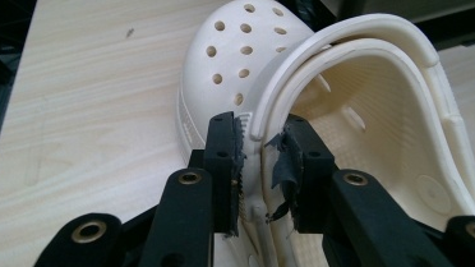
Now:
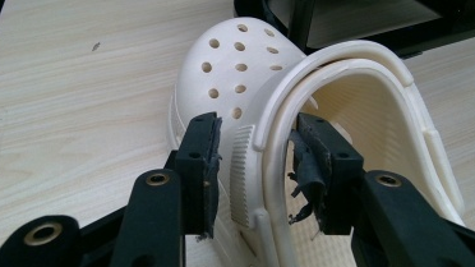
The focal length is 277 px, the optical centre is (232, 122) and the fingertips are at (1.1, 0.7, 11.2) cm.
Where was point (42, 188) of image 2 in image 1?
[82, 179]
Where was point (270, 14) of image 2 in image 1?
out of view
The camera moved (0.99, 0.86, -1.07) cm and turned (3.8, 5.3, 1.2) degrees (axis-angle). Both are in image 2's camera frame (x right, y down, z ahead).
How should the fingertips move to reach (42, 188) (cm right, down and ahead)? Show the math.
In image 1: (82, 179)
Lens distortion: small
Without the rotation = (82, 179) rotated by (-3.8, -5.3, -1.2) degrees = (46, 206)
Shift in y = 206 - 188 = 18 px
Pixels from centre = 206 - 122 = 84 px
Depth = (focal length × move down - pixels from centre × move ahead) / shift = (277 × 0.86 - 84 × (-1.07)) / 18 = (238.22 - (-89.88)) / 18 = 328.1 / 18 = 18.2 cm
Right of the camera = (x - centre x) × depth / focal length = (42 - 232) × 18.2 / 277 = -12.5 cm
Down from the camera = (y - centre y) × depth / focal length = (188 - 122) × 18.2 / 277 = 4.3 cm
Offset = (right, down, depth) - fingertips = (-12.5, 4.3, 18.2) - (1.1, 0.7, 11.2) = (-13.6, 3.6, 7.0) cm
Is that point where the fingertips would close? no
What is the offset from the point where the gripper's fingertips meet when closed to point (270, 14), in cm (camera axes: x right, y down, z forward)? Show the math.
In image 1: out of view, so can't triangulate
Depth by eye ≈ 30.6 cm
Right of the camera = (x - centre x) × depth / focal length = (270 - 232) × 30.6 / 277 = 4.2 cm
Down from the camera = (y - centre y) × depth / focal length = (14 - 122) × 30.6 / 277 = -11.9 cm
Offset = (right, down, depth) - fingertips = (4.2, -11.9, 30.6) - (1.1, 0.7, 11.2) = (3.1, -12.6, 19.4) cm
Is that point where the fingertips would close? no
